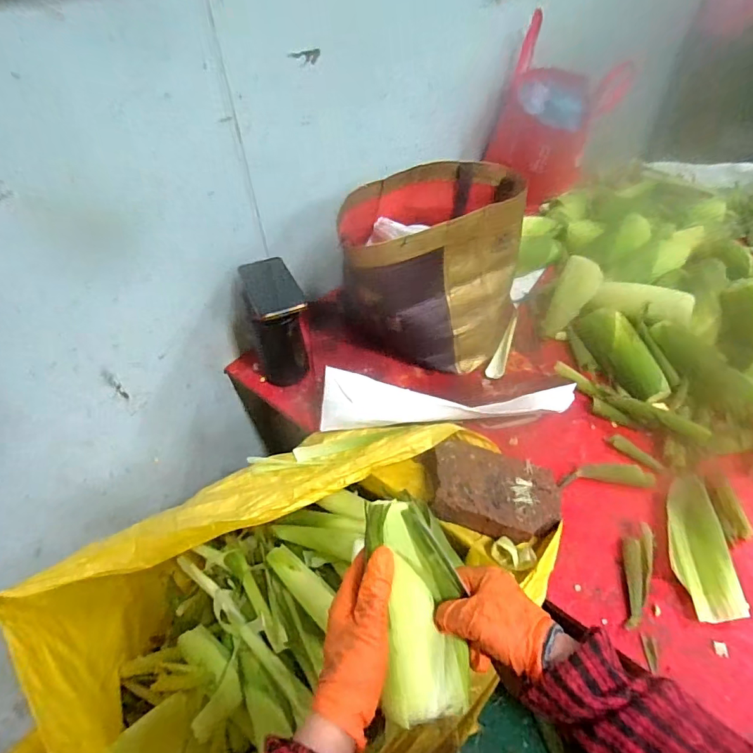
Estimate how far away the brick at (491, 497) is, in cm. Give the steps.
Edge pixels: (424, 472), (561, 517)
Real span ≈ 20.5 cm
Span in the image = √((561 - 424)² + (517 - 472)²) = 144 px
Focal length ≈ 450 px
Depth = focal length × real span / span in the image = 450 × 20.5 / 144 = 64.1 cm
